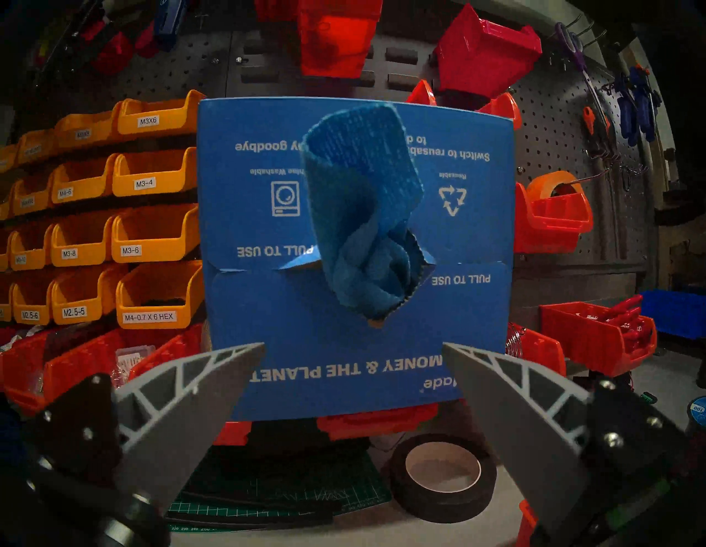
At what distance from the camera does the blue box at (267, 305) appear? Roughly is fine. 142 mm
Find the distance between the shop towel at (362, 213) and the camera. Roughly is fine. 102 mm
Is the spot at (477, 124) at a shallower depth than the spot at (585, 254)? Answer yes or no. Yes
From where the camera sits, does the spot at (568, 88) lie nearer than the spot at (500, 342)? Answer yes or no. No
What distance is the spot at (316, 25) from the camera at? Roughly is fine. 253 mm
